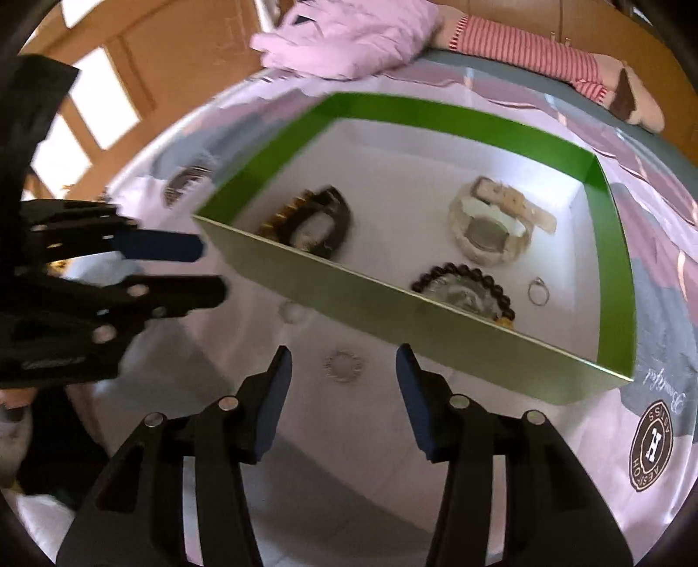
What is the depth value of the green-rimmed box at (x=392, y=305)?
It's about 0.115 m away.
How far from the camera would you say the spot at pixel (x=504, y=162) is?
It's about 0.202 m away.
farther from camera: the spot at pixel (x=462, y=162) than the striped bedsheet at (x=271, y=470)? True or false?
true
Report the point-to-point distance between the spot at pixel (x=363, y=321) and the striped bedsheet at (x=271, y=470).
My estimate is 0.110 m.
